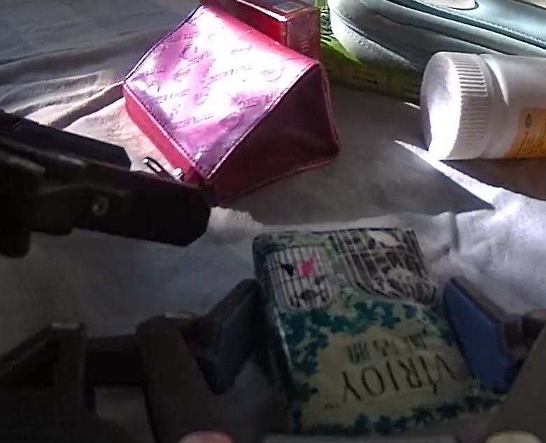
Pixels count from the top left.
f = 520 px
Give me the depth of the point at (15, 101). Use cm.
28 centimeters
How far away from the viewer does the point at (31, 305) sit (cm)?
17 centimeters
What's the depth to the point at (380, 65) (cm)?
27 centimeters
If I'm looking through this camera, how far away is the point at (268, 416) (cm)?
13 centimeters
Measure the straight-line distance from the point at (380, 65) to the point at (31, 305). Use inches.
8 inches
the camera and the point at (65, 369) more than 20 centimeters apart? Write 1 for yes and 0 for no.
0
